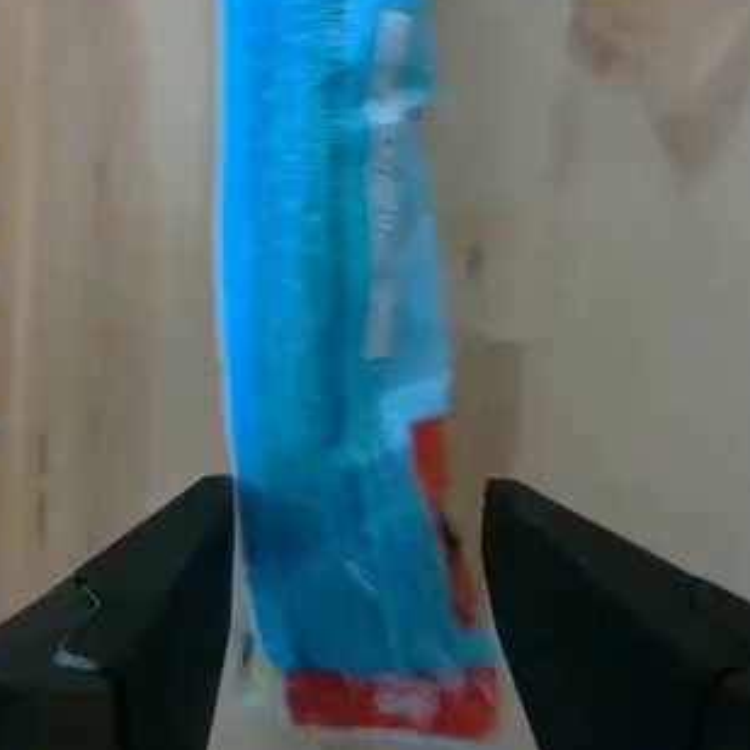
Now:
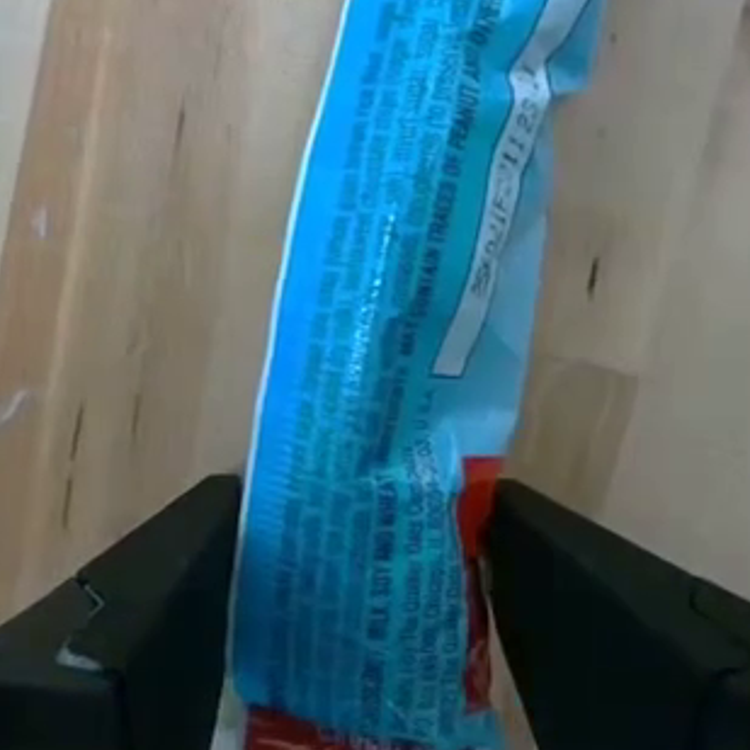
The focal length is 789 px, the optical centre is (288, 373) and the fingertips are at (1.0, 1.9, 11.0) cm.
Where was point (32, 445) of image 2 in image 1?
[6, 467]
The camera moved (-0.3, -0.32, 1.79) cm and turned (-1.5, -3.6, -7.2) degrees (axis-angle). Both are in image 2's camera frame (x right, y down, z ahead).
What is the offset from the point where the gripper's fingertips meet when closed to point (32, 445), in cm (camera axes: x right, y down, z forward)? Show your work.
Same point in image 1: (6, 467)
Lens distortion: small
Corrected for the turn = (6, 467) rotated by (1.5, 3.6, 7.2) degrees = (53, 412)
Disparity in y = 412 − 445 = -33 px
Pixels from centre = 412 − 373 = 39 px
Depth = (focal length × move down − pixels from centre × move ahead) / disparity = (789 × (-0.32) − 39 × 1.79) / (-33) = (-252.48 − 69.81) / (-33) = -322.29 / (-33) = 9.8 cm
Right of the camera = (x − centre x) × depth / focal length = (32 − 288) × 9.8 / 789 = -3.2 cm
Down from the camera = (y − centre y) × depth / focal length = (445 − 373) × 9.8 / 789 = 0.9 cm
Offset = (right, down, depth) − fingertips = (-3.2, 0.9, 9.8) − (1.0, 1.9, 11.0) = (-4.2, -1.0, -1.2) cm
Between the fingers? maybe
